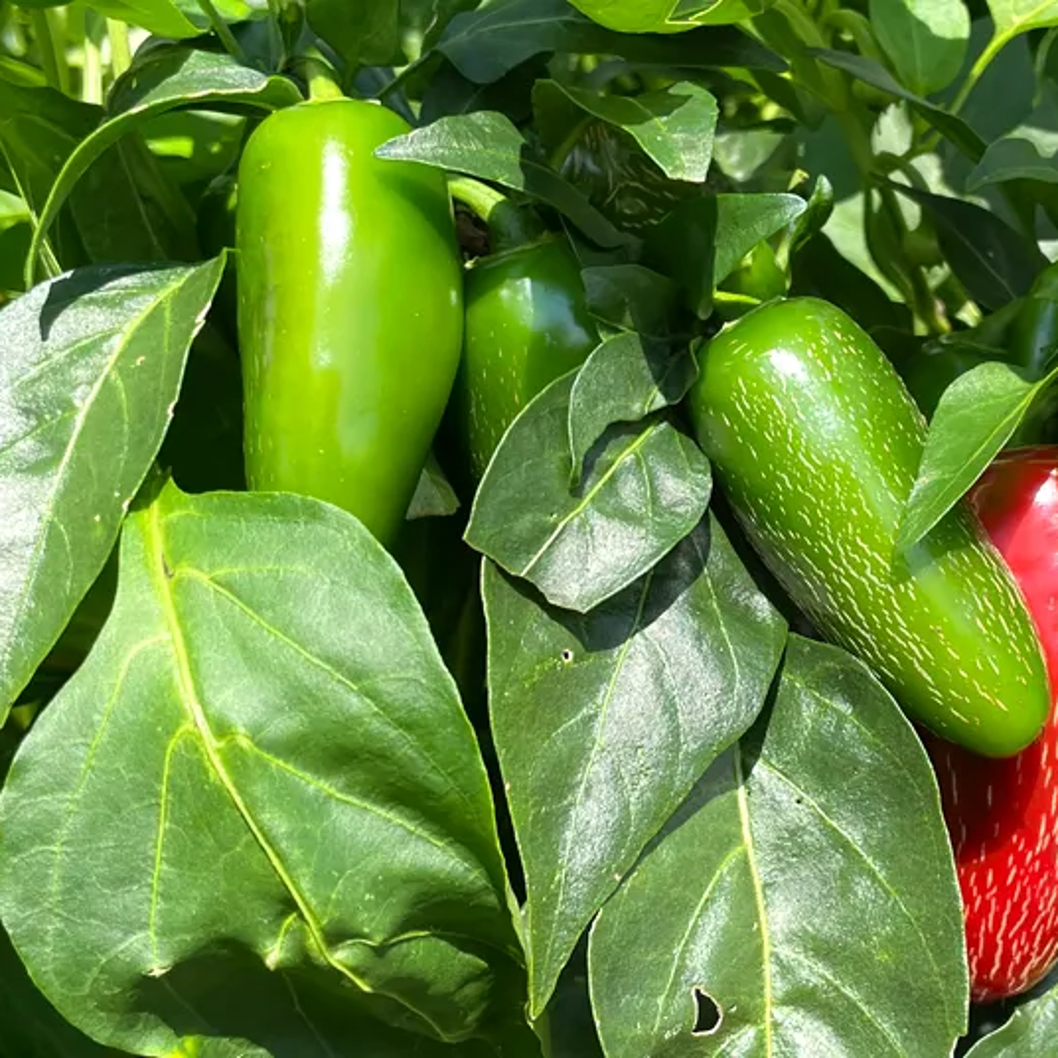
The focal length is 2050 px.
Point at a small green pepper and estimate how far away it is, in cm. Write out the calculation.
Position in the image: (845, 516)
Edge pixels: (733, 326), (1015, 751)
Size in pixels = √((1015 - 733)² + (751 - 326)²) = 510 px
Actual size ≈ 7.5 cm
Distance = focal length × actual size / size in pixels = 2050 × 7.5 / 510 = 30.1 cm
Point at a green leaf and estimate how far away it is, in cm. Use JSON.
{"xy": [50, 462], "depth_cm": 29.6}
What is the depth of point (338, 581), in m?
0.294
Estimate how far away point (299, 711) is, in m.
0.293
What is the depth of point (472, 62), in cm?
32.6
